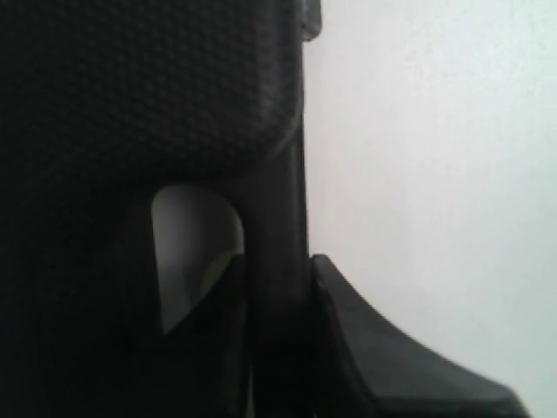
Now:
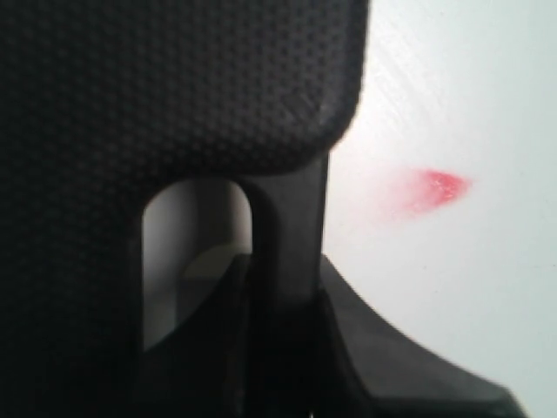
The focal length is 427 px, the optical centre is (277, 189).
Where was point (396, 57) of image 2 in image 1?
out of view
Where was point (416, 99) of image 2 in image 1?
out of view
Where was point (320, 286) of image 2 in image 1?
on the gripper
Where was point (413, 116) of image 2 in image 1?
out of view
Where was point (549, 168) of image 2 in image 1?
out of view
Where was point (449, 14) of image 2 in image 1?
out of view
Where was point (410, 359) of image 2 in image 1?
on the gripper
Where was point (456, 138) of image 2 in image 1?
out of view
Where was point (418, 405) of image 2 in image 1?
on the gripper
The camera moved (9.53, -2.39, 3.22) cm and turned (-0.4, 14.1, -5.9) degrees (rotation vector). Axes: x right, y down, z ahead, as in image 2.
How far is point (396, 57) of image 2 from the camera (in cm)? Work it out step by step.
In image 1: out of view, so can't triangulate
Depth ≈ 12.3 cm
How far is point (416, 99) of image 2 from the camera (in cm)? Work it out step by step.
In image 1: out of view, so can't triangulate
Depth ≈ 12.7 cm
